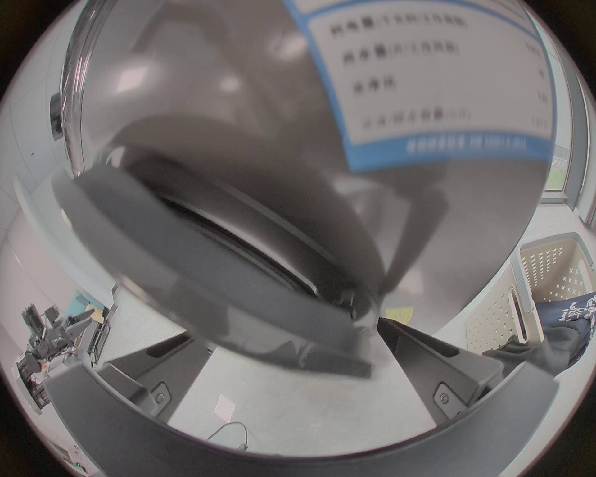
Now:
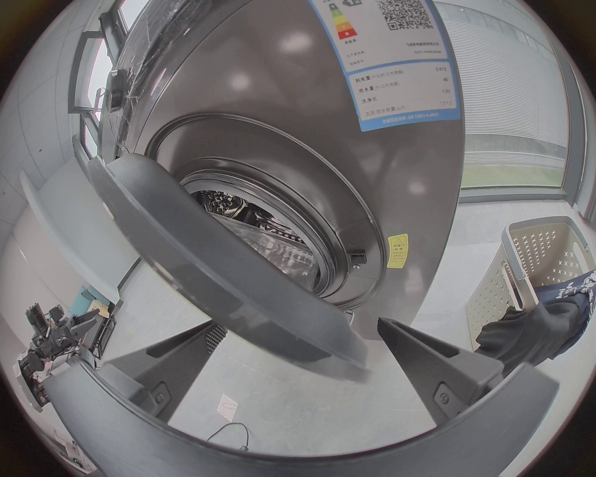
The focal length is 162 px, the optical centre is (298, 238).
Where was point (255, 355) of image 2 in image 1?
[246, 370]
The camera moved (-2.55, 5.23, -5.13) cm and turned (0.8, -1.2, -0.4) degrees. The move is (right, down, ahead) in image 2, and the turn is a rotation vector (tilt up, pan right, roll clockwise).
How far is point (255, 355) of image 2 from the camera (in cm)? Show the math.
In image 1: (246, 370)
Lens distortion: too large to triangulate
Depth by eye ≈ 58.0 cm
